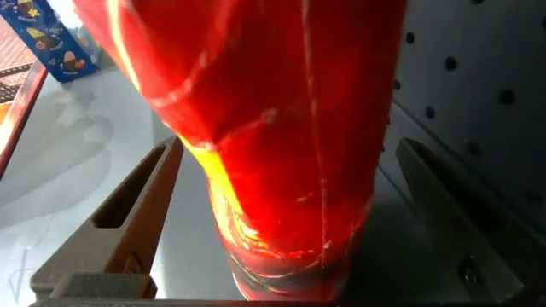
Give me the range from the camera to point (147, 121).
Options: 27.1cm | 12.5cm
27.1cm

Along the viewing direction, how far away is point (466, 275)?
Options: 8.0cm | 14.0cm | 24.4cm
8.0cm

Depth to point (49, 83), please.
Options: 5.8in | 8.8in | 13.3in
13.3in

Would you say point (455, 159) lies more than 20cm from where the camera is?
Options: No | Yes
No

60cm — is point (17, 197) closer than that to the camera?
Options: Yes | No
Yes

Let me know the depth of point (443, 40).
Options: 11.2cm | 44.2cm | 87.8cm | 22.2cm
11.2cm

